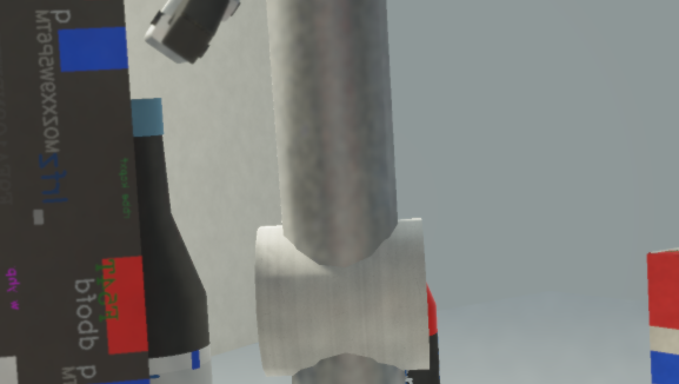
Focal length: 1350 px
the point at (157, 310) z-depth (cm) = 60.5
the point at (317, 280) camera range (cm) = 61.2
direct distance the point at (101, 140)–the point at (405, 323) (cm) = 20.6
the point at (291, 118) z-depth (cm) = 60.7
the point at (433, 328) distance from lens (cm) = 75.5
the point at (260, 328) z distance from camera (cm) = 61.3
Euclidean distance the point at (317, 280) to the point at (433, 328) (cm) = 16.0
